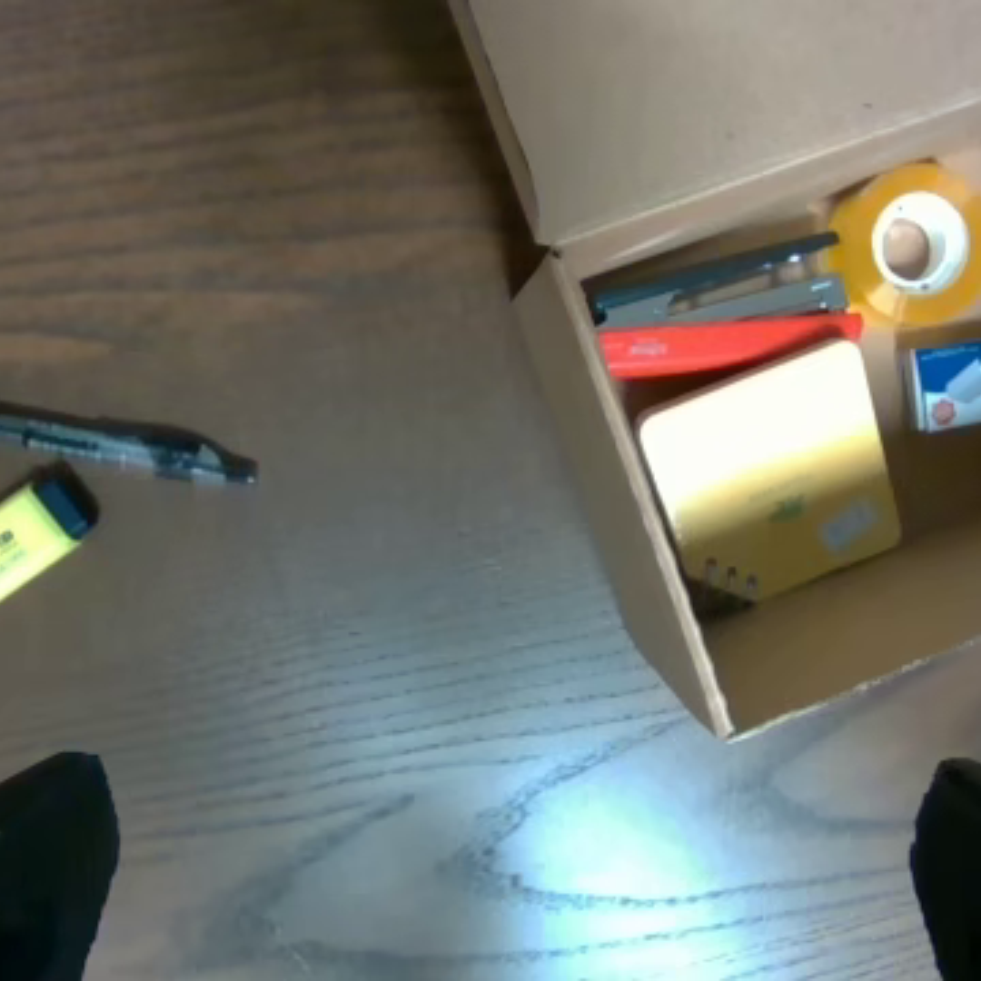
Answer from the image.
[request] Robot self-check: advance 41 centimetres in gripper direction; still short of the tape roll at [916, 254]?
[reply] No.
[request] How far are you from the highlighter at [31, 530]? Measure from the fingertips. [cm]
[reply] 25.2
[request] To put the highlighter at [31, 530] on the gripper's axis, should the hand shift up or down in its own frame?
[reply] down
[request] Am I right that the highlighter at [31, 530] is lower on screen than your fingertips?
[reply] No.
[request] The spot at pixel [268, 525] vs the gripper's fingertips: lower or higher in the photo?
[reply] Higher.
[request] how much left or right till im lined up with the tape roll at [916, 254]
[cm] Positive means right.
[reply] 14.7
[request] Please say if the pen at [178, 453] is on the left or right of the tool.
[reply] left
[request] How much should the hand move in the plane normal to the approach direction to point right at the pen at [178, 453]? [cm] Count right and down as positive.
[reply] (-11.2, 4.9)
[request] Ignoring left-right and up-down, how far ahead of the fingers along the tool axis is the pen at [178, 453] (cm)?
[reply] 20.5
